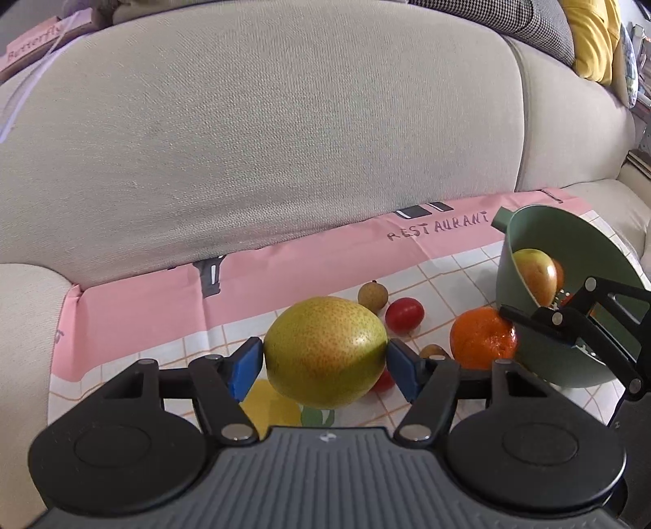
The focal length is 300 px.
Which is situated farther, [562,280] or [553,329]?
[562,280]

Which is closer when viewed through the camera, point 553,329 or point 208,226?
point 553,329

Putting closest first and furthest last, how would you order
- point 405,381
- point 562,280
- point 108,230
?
point 405,381, point 562,280, point 108,230

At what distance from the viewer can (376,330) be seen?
136 millimetres

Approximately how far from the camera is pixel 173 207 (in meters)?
0.287

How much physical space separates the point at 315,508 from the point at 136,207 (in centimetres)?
32.4

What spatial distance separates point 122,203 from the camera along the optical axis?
0.263 meters

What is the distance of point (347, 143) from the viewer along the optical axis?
0.321 meters

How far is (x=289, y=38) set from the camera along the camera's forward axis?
250mm

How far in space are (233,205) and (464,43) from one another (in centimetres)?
39.9

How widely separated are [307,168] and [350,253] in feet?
0.348

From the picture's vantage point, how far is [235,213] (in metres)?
0.316

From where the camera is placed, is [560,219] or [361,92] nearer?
[560,219]

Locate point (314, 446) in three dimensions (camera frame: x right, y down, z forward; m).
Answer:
(-0.003, 0.037, 0.057)

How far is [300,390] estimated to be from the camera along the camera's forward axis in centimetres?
12.8

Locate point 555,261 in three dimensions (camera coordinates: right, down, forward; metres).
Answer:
(0.245, -0.010, 0.259)

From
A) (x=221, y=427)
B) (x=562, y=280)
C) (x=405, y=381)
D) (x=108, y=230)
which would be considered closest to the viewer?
(x=221, y=427)

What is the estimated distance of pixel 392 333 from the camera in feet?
0.801

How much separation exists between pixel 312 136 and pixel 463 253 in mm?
209

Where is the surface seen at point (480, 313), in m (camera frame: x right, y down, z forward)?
(0.099, 0.027, 0.177)

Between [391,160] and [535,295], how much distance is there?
9.09 inches

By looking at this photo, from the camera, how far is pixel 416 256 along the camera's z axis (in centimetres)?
30.2

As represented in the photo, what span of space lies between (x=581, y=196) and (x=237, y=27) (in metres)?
0.712
